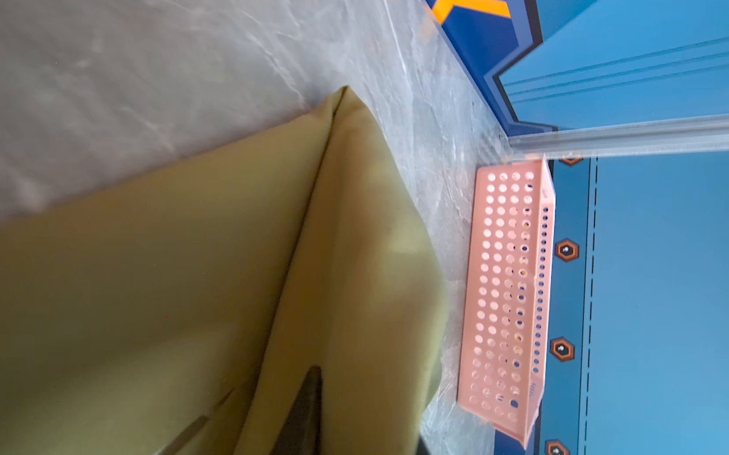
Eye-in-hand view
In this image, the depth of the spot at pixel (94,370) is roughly 9.0 centimeters.
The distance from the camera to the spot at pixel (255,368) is 13.8 centimeters.
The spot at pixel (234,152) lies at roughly 12.2 centimeters from the camera.
